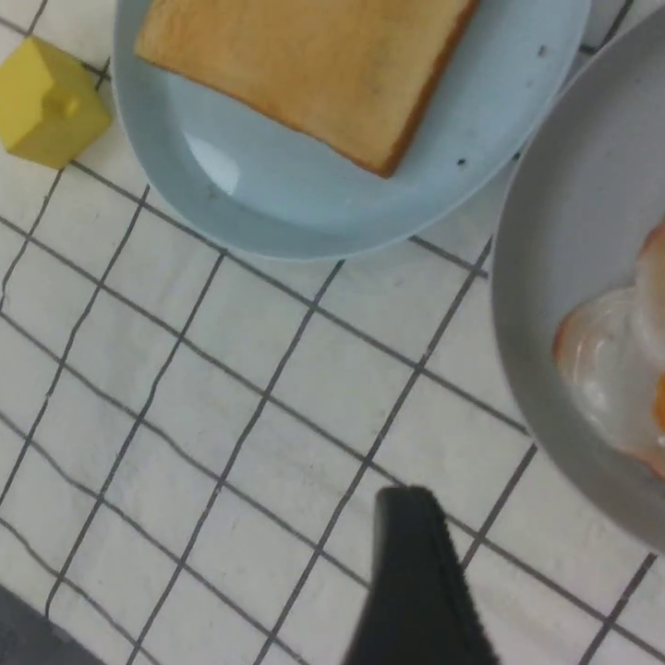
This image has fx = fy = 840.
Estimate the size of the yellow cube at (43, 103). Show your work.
Actual size ≈ 5.0 cm
Edges: (1, 140), (84, 70)
Size in the image = √((84 − 1)² + (140 − 70)²) = 109 px
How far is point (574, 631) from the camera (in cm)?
28.1
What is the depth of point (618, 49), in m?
0.265
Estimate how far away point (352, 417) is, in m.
0.319
